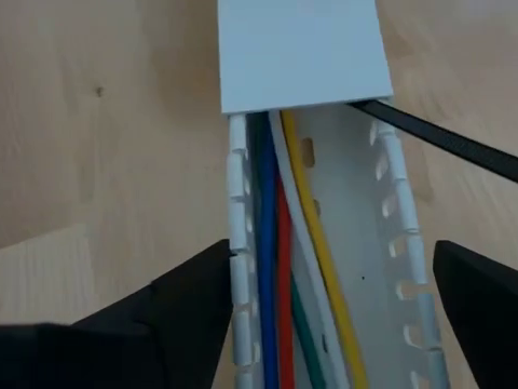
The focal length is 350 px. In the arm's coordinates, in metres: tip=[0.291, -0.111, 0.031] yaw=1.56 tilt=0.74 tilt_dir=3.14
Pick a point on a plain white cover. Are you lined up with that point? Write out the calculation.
Plain white cover: at (302, 54)
Going straight down, the gripper lands at: (330, 266)
Gap right in the image ≈ -0.010 m
Gap up in the image ≈ 0.058 m
Image right, in the arm's axes = (cos(yaw), sin(yaw)) = (cos(1.56), sin(1.56)) = (0.011, 1.000)
Image up, in the arm's axes = (-sin(yaw), cos(yaw)) = (-1.000, 0.011)
Move = gap right · image right + gap up · image up = -0.010 · (0.011, 1.000) + 0.058 · (-1.000, 0.011) = (-0.058, -0.009) m
Goal = tip + move = (0.291, -0.111) + (-0.058, -0.009) = (0.233, -0.120) m
Length of the move = √((-0.058)² + (-0.009)²) = 0.059 m
Lined up (within 0.02 m)? 0.059 ≥ 0.02, so no
